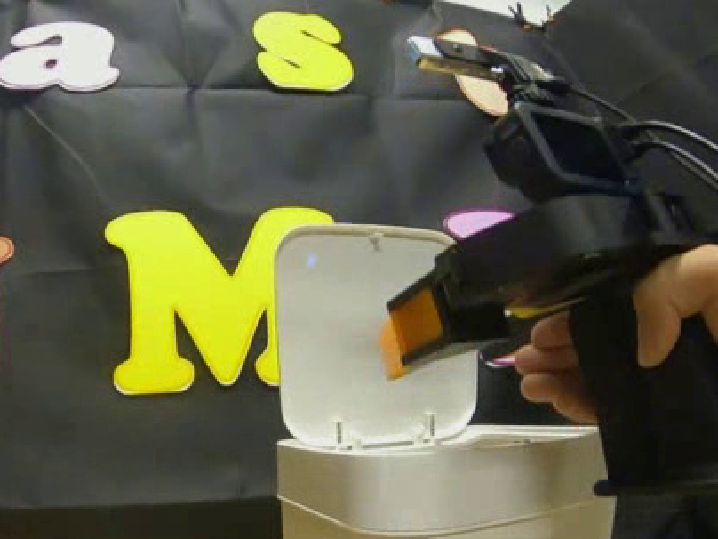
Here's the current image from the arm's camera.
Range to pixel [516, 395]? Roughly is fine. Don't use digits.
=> Thirty-two inches
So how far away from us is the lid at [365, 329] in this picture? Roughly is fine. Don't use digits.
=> Eighteen inches
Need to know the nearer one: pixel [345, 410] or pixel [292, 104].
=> Pixel [345, 410]
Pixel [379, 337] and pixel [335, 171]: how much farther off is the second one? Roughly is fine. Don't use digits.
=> Nineteen inches
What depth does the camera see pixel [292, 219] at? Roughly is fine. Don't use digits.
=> Thirty-four inches
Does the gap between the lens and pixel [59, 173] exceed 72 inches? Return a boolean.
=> False
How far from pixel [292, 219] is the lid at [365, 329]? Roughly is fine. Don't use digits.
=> Eighteen inches
